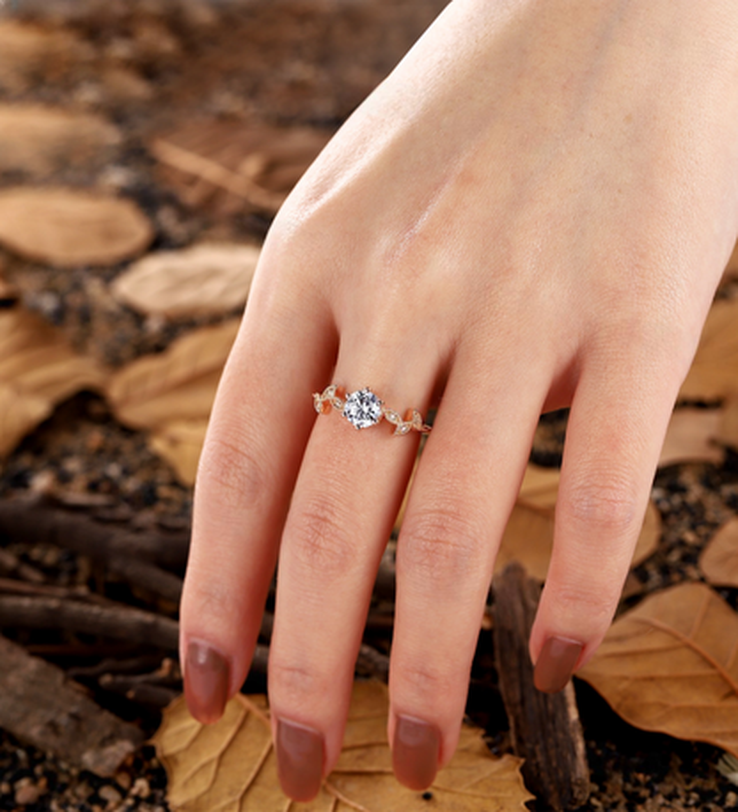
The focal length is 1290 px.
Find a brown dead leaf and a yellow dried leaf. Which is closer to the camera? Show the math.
Brown dead leaf: at (236, 163), depth ≈ 38.8 cm
Yellow dried leaf: at (540, 538), depth ≈ 24.7 cm
Depths: 24.7 < 38.8
Closer: yellow dried leaf
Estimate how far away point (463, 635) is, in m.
0.198
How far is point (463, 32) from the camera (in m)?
0.216
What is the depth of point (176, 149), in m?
0.406
